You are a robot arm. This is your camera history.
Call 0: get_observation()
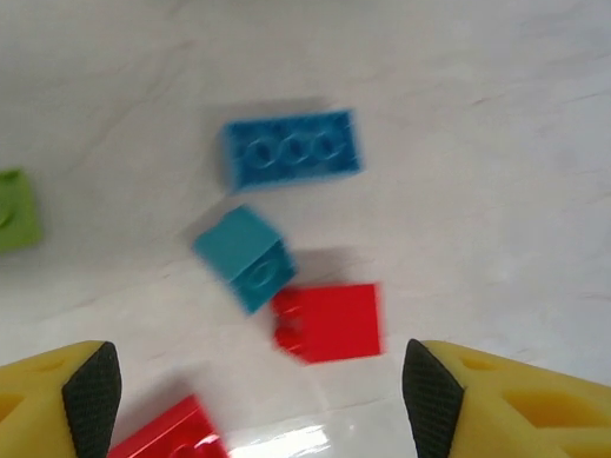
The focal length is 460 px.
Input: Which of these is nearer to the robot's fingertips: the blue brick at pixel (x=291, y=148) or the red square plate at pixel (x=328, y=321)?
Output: The red square plate
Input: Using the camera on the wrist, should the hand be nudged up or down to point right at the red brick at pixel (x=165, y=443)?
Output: Down
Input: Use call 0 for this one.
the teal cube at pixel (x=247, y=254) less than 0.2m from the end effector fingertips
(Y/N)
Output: Y
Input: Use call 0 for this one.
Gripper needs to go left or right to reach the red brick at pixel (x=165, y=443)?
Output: Left
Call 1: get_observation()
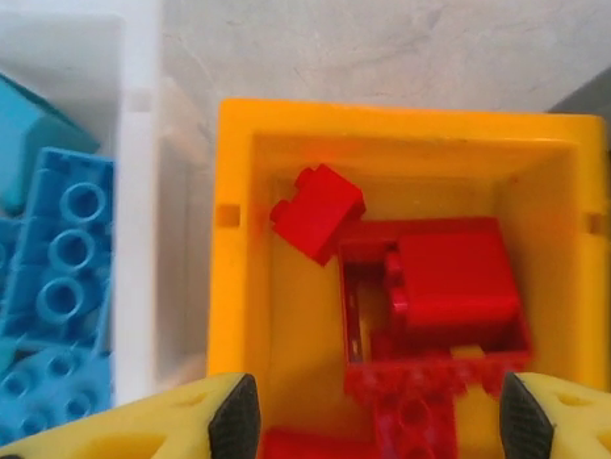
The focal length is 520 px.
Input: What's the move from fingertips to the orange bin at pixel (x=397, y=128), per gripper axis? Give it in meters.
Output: 0.006m to the right, then 0.025m up, then 0.081m forward
